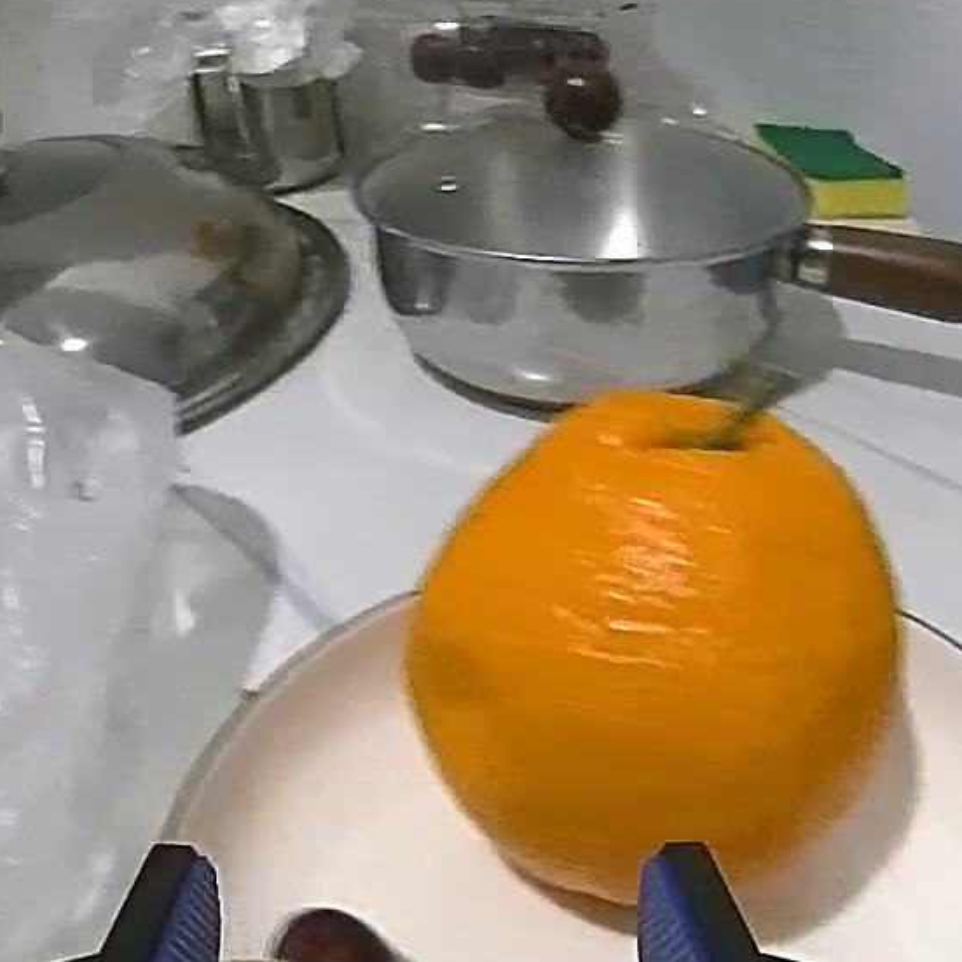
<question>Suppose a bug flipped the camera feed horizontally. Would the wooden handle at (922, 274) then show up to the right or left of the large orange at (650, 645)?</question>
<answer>left</answer>
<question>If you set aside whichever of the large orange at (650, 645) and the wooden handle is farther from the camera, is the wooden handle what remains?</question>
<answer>no</answer>
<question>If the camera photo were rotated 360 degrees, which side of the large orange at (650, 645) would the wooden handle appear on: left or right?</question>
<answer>right</answer>
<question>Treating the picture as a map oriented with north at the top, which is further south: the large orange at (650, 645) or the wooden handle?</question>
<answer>the large orange</answer>
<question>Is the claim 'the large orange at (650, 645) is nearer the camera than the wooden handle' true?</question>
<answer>yes</answer>
